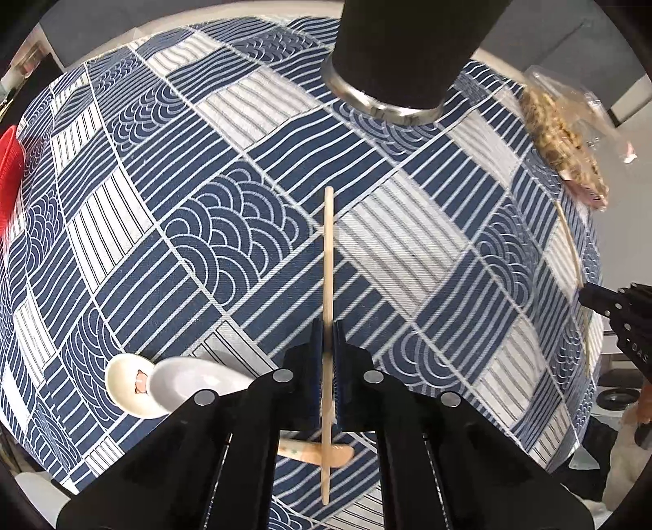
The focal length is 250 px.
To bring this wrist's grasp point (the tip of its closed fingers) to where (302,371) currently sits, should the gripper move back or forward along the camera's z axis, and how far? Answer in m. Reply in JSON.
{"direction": "back", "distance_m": 0.048}

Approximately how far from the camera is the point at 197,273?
132 mm

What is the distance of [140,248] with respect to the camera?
0.423ft

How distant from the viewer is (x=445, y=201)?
6.37 inches

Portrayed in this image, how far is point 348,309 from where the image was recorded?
139mm

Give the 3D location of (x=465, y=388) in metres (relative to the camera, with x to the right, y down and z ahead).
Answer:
(0.097, 0.085, 0.139)

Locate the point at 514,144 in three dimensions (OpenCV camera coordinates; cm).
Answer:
(20.8, -13.3, 19.3)

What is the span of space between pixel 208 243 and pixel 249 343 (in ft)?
0.20

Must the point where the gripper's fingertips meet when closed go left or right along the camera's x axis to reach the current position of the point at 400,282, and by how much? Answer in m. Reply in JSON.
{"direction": "right", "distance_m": 0.045}

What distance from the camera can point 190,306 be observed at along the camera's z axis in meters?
0.13

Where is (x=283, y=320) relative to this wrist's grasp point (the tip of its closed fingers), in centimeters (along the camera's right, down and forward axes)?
(-2.2, -0.5, 0.3)

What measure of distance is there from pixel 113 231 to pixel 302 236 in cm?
13.5

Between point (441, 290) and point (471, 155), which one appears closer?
point (441, 290)

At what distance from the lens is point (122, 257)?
0.13m

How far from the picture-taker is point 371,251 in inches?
5.79

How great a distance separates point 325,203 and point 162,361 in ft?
0.44

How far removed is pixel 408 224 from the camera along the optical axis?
0.507ft

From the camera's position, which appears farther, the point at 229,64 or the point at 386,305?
the point at 229,64

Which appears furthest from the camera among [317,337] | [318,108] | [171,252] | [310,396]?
[318,108]

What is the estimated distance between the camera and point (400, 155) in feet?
0.54

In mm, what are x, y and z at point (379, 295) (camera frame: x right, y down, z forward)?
(32, 17, 143)

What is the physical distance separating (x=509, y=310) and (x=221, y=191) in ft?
0.73

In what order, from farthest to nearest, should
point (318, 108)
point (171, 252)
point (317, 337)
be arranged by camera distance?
point (318, 108)
point (171, 252)
point (317, 337)

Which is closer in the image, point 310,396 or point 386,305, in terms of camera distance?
point 310,396

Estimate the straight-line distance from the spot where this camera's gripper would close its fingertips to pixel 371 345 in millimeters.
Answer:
30

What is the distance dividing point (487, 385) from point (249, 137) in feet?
0.81

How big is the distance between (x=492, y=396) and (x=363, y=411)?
0.15 metres
